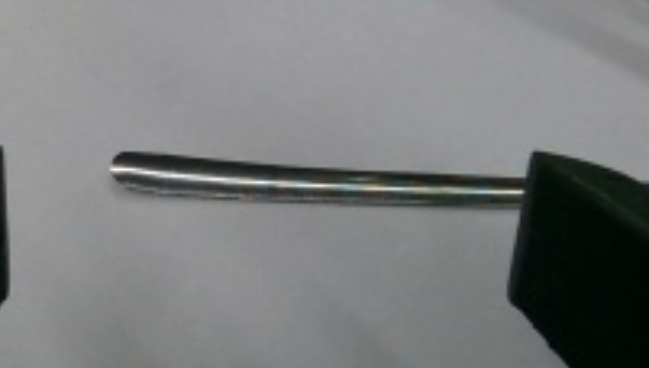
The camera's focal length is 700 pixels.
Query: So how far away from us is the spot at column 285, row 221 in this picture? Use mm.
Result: 145 millimetres
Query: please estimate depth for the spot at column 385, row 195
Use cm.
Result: 15 centimetres
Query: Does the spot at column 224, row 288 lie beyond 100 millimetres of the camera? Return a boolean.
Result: true
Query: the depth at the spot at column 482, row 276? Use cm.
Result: 14 centimetres
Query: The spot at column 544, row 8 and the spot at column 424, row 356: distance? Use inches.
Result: 4 inches
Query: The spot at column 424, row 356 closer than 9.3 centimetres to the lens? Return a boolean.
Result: false
